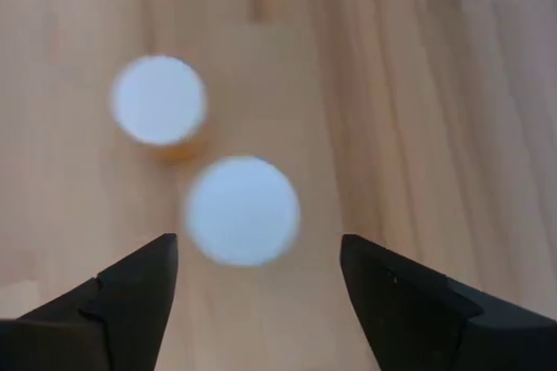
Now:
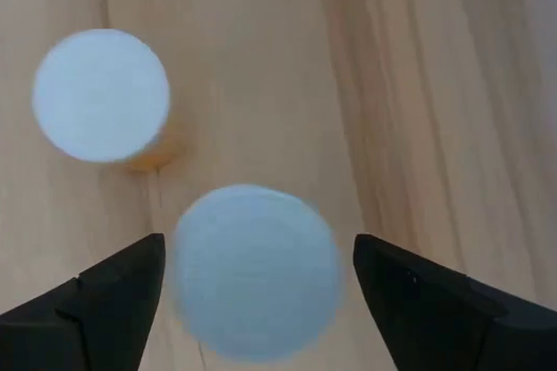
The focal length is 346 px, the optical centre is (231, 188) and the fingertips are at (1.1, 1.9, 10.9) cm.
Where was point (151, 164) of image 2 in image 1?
[183, 159]
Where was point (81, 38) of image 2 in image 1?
[147, 64]
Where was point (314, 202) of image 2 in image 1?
[304, 196]
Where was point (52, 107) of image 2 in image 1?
[127, 105]
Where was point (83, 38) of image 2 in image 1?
[150, 63]
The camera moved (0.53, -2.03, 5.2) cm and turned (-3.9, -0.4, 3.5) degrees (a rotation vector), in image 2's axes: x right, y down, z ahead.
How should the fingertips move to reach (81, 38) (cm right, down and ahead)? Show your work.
Same point in image 1: (147, 64)
Lens distortion: small
With the camera's turn undone = (147, 64) rotated by (3.9, 0.4, -3.5) degrees = (139, 42)
Disparity in x = 139 - 81 = 58 px
Pixels from centre = 139 - 231 = -92 px
Depth = (focal length * move right - pixels from centre * move ahead) / disparity = (346 * 0.53 - (-92) * 5.2) / 58 = (183.38 - (-478.4)) / 58 = 661.78 / 58 = 11.4 cm
Right of the camera = (x - centre x) * depth / focal length = (81 - 231) * 11.4 / 346 = -4.9 cm
Down from the camera = (y - centre y) * depth / focal length = (38 - 188) * 11.4 / 346 = -4.9 cm
Offset = (right, down, depth) - fingertips = (-4.9, -4.9, 11.4) - (1.1, 1.9, 10.9) = (-6.0, -6.8, 0.5) cm
Between the fingers? no
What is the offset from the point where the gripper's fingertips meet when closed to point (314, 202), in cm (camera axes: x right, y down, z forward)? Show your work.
Same point in image 1: (304, 196)
Lens distortion: small
With the camera's turn undone = (304, 196) rotated by (3.9, 0.4, -3.5) degrees = (306, 168)
Disparity in y = 168 - 202 = -34 px
Pixels from centre = 168 - 188 = -20 px
Depth = (focal length * move down - pixels from centre * move ahead) / disparity = (346 * (-2.03) - (-20) * 5.2) / (-34) = (-702.38 - (-104)) / (-34) = -598.38 / (-34) = 17.6 cm
Right of the camera = (x - centre x) * depth / focal length = (314 - 231) * 17.6 / 346 = 4.2 cm
Down from the camera = (y - centre y) * depth / focal length = (202 - 188) * 17.6 / 346 = 0.7 cm
Offset = (right, down, depth) - fingertips = (4.2, 0.7, 17.6) - (1.1, 1.9, 10.9) = (3.1, -1.2, 6.7) cm
Between the fingers? no
